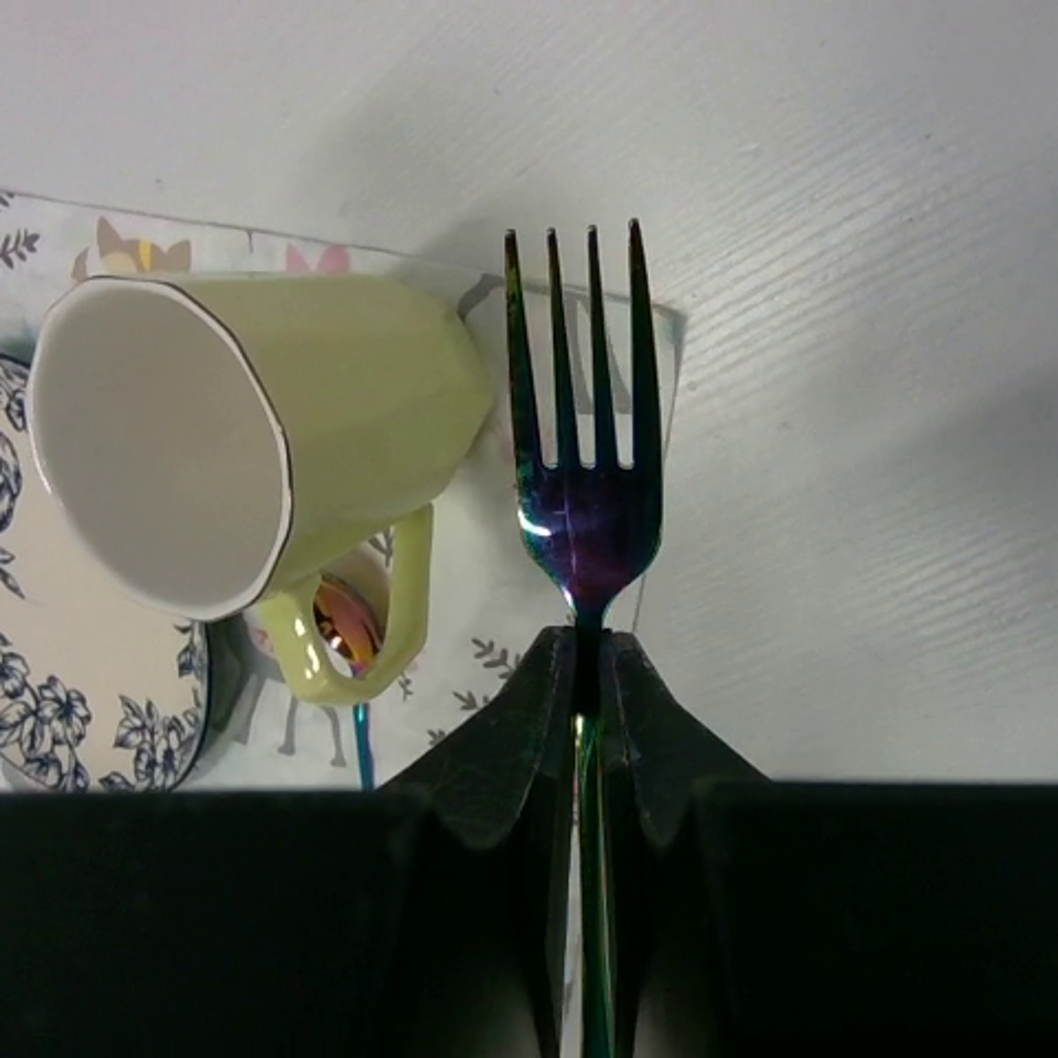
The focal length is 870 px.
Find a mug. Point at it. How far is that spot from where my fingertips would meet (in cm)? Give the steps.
Where the fingertips would meet: pixel (588, 647), depth: about 14.9 cm
Mug: pixel (230, 428), depth: about 24.1 cm
Ahead = object depth - fingertip depth = 24.1 - 14.9 = 9.2 cm
Right of the fingertips: about -9.9 cm
Down from the fingertips: about -4.8 cm
Straight-line distance = sqrt(ahead^2 + right^2 + down^2) = sqrt(9.2^2 + (-9.9)^2 + (-4.8)^2) = 14.3 cm
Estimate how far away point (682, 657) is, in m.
0.28
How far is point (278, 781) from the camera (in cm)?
37.7
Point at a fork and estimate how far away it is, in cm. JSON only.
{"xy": [591, 519], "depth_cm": 13.5}
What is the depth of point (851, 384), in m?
0.24
